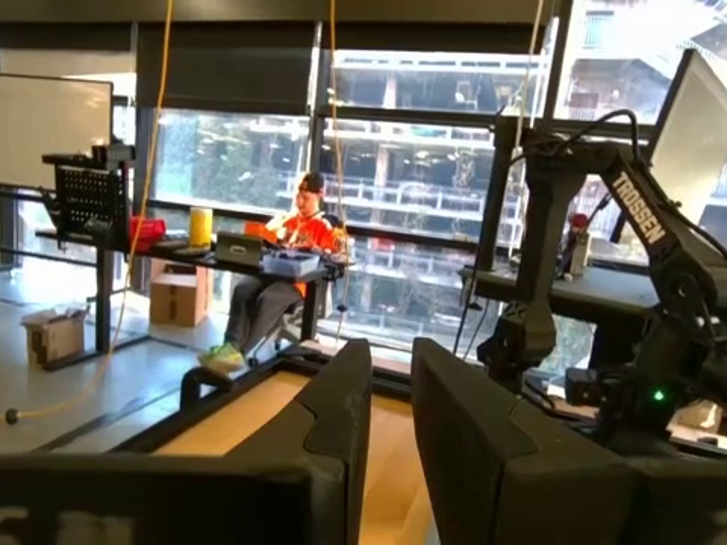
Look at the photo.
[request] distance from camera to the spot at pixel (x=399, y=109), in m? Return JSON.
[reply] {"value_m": 2.97}
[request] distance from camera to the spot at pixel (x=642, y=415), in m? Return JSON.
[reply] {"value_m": 0.55}
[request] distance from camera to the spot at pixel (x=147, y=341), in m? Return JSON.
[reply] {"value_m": 3.22}
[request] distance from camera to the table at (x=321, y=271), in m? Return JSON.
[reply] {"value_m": 2.22}
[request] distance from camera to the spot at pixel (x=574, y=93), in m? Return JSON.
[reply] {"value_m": 2.66}
